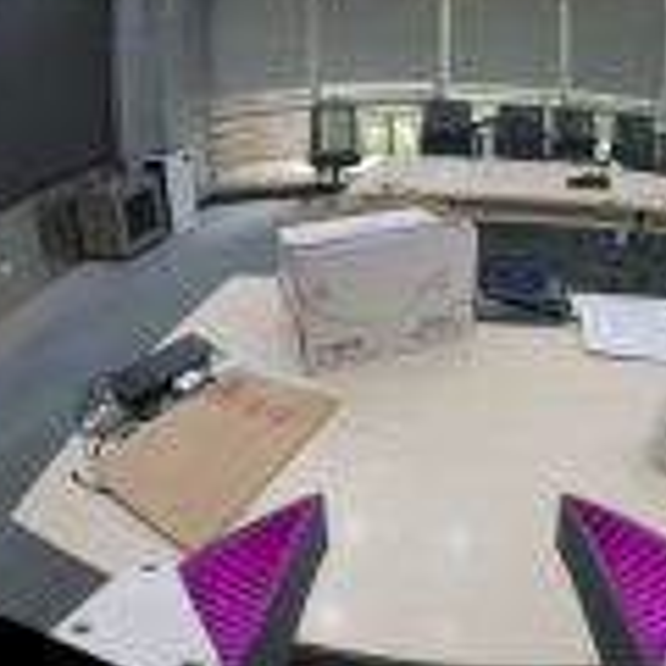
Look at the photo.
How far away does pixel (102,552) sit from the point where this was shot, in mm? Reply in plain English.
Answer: The distance from the camera to pixel (102,552) is 524 millimeters.
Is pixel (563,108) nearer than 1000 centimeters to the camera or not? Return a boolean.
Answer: True
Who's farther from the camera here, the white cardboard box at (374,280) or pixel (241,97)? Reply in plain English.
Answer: Between the white cardboard box at (374,280) and pixel (241,97), the one lying at greater depth is pixel (241,97).
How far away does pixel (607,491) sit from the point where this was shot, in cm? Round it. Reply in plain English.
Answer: Looking through the camera, pixel (607,491) is about 51 centimeters away.
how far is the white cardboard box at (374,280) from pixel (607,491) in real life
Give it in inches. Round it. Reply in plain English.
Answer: A string stretched from pixel (607,491) to the white cardboard box at (374,280) would measure 18 inches.
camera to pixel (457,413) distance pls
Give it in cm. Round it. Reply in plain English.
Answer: Looking through the camera, pixel (457,413) is about 70 centimeters away.
